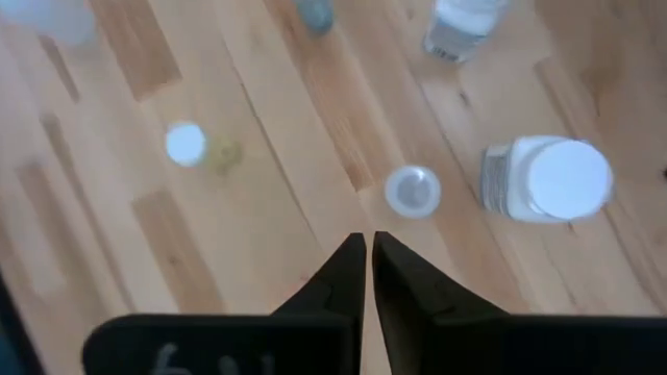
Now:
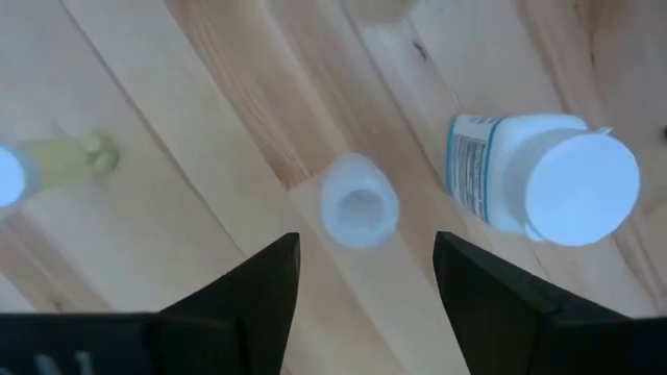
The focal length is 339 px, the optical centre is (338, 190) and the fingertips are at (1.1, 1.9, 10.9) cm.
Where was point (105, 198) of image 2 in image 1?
[225, 184]
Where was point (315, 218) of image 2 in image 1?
[375, 213]
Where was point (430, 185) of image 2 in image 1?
[468, 200]
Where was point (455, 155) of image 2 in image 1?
[486, 173]
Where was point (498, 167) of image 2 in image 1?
[514, 167]
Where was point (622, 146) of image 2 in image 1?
[595, 150]
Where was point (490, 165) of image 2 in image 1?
[508, 168]
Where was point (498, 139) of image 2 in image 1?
[514, 150]
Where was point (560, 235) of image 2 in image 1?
[554, 209]
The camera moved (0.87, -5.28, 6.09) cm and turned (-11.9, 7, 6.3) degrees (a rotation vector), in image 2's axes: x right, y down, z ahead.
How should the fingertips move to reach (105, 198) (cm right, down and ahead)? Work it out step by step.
Same point in image 1: (225, 184)
Lens distortion: small
Without the rotation = (225, 184) rotated by (11.9, -7, -6.3) degrees = (170, 126)
Shift in y = 126 − 198 = -72 px
Pixels from centre = 126 − 190 = -64 px
Depth = (focal length × move down − pixels from centre × move ahead) / shift = (339 × (-5.28) − (-64) × 6.09) / (-72) = (-1789.92 − (-389.76)) / (-72) = -1400.16 / (-72) = 19.4 cm
Right of the camera ≈ -13.5 cm
Down from the camera ≈ 0.4 cm
Offset = (right, down, depth) − fingertips = (-13.5, 0.4, 19.4) − (1.1, 1.9, 10.9) = (-14.6, -1.5, 8.5) cm
Between the fingers? no
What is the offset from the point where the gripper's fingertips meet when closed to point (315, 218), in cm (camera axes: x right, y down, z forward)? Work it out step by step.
Same point in image 1: (375, 213)
Lens distortion: small
Without the rotation = (375, 213) rotated by (11.9, -7, -6.3) degrees = (332, 140)
Shift in y = 140 − 218 = -78 px
Pixels from centre = 140 − 190 = -50 px
Depth = (focal length × move down − pixels from centre × move ahead) / shift = (339 × (-5.28) − (-50) × 6.09) / (-78) = (-1789.92 − (-304.5)) / (-78) = -1485.42 / (-78) = 19.0 cm
Right of the camera = (x − centre x) × depth / focal length = (315 − 338) × 19.0 / 339 = -1.3 cm
Down from the camera = (y − centre y) × depth / focal length = (218 − 190) × 19.0 / 339 = 1.6 cm
Offset = (right, down, depth) − fingertips = (-1.3, 1.6, 19.0) − (1.1, 1.9, 10.9) = (-2.4, -0.3, 8.1) cm
Between the fingers? no
